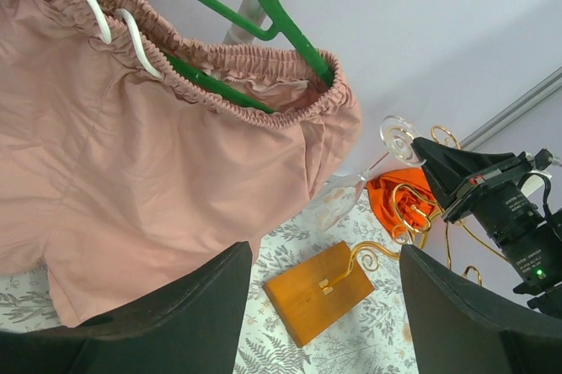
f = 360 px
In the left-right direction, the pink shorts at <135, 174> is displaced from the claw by 7.3 inches left.
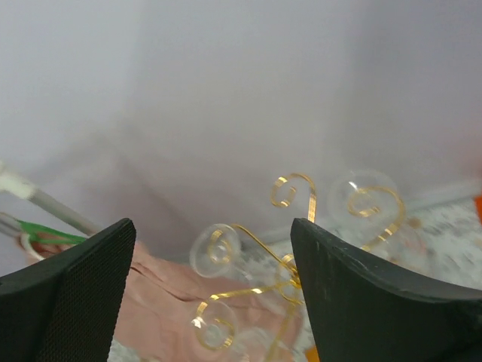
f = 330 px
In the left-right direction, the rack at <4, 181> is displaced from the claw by 10.4 inches left.
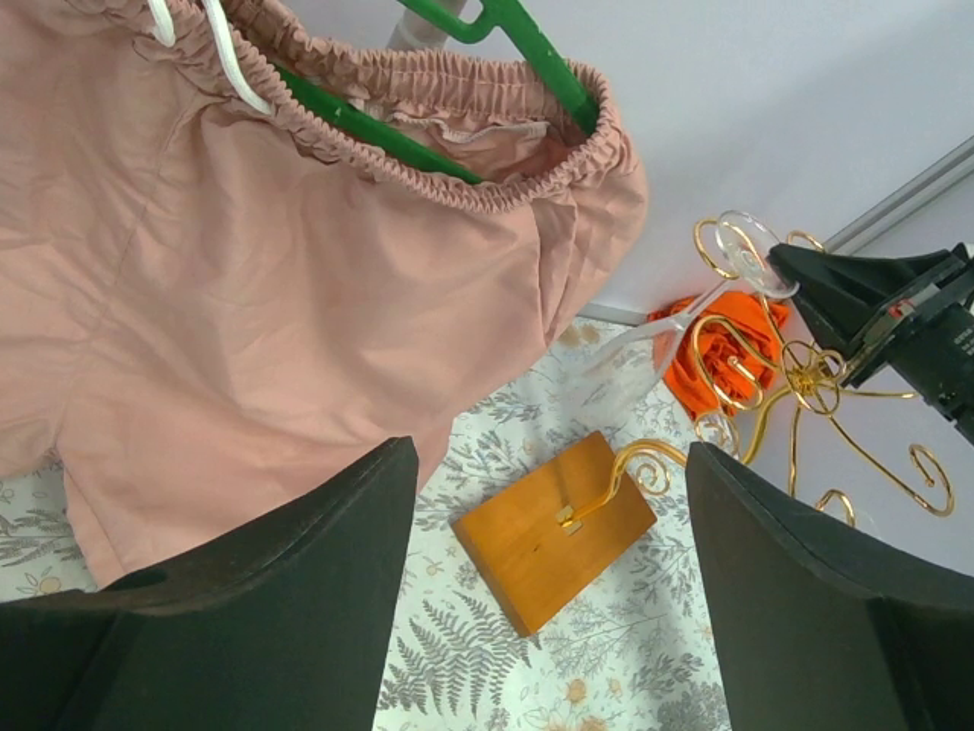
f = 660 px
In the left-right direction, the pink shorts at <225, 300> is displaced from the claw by 6.8 inches left.
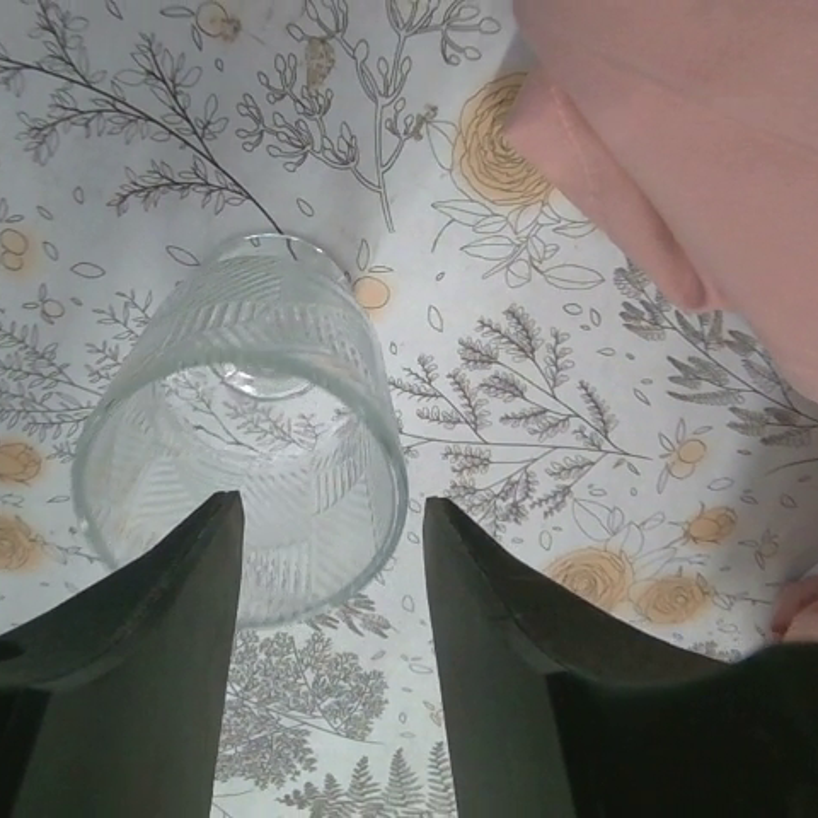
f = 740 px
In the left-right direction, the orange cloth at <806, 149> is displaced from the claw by 3.6 inches right.
